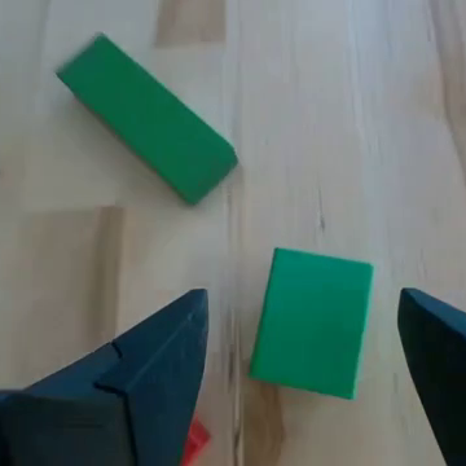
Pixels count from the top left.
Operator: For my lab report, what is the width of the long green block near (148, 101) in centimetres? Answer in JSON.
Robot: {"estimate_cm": 2.5}
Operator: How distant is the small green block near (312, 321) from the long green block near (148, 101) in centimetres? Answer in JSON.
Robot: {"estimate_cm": 9.9}
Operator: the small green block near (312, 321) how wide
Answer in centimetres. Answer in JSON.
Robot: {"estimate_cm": 3.0}
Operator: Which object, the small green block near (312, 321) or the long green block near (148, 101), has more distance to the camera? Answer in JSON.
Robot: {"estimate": "long green block"}
